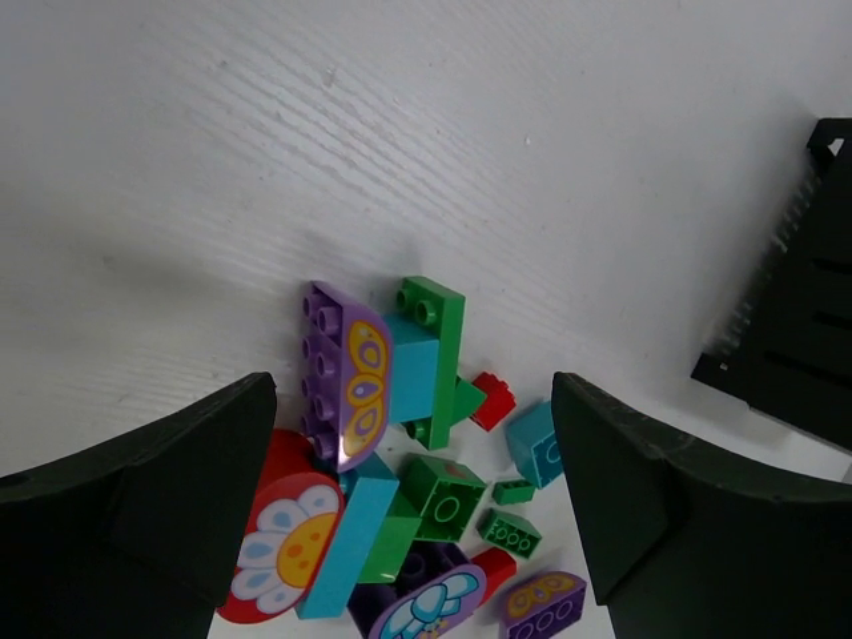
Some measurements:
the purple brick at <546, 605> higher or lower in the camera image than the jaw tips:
lower
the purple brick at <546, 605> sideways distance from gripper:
right 3.0 inches
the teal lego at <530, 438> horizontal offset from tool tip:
right 2.2 inches
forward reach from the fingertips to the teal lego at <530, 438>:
1.5 inches
